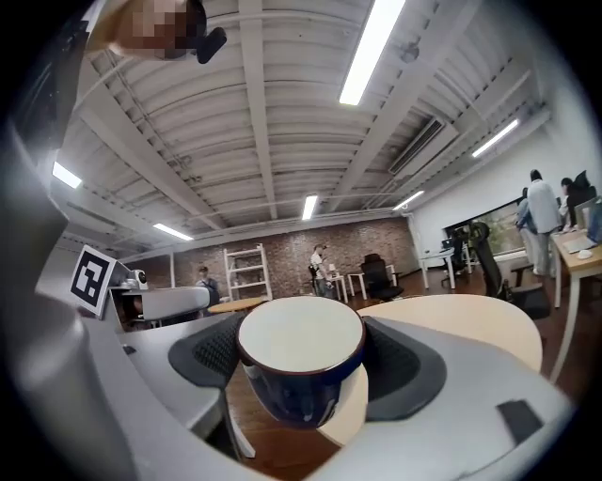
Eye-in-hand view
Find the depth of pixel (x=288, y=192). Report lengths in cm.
Approx. 333.4 cm
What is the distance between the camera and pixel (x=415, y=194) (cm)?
Approx. 331.0 cm
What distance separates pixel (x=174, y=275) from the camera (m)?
Approx. 3.711 m
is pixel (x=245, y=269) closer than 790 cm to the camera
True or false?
True
